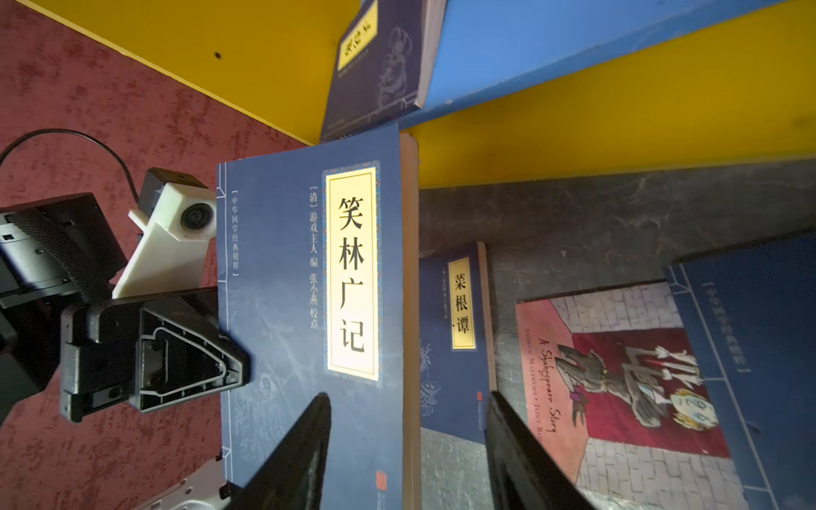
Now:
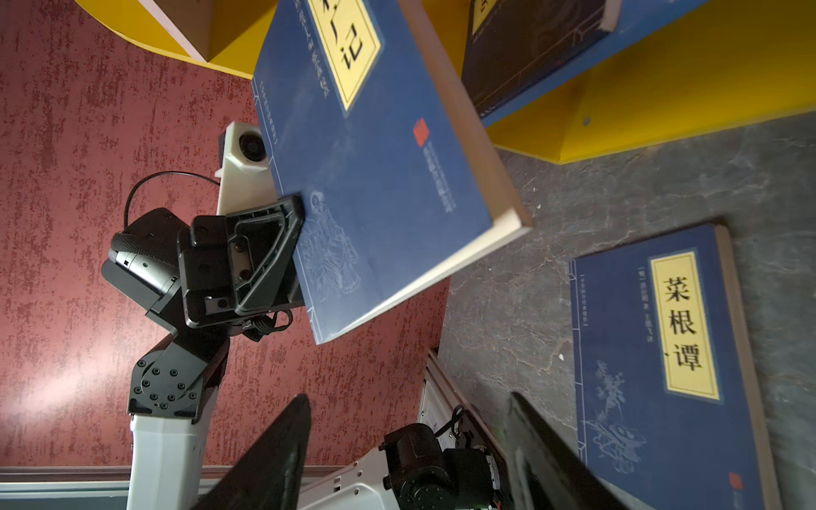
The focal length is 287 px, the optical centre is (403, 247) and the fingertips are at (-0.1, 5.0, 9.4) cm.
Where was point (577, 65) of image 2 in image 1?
[405, 121]
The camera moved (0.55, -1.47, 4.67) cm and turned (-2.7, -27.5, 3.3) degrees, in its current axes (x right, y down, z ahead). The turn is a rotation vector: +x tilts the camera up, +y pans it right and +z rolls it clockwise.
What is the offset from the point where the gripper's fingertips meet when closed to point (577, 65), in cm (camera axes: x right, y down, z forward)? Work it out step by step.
Same point in image 1: (405, 121)
Lens distortion: small
Without the rotation = (405, 121) rotated by (2.7, 27.5, -3.3) degrees = (547, 83)
Parallax in x = 547 - 577 = -30 px
Pixels from centre = 547 - 403 = 144 px
Depth = (focal length * move right - pixels from centre * move ahead) / parallax = (287 * 0.55 - 144 * 4.67) / (-30) = (157.85 - 672.48) / (-30) = -514.63 / (-30) = 17.2 cm
Right of the camera: about 10.5 cm
Down from the camera: about -10.3 cm
Offset = (right, down, depth) - fingertips = (10.5, -10.3, 17.2) - (-0.1, 5.0, 9.4) = (10.6, -15.3, 7.8) cm
If I closed now, would that point be between the fingertips? no
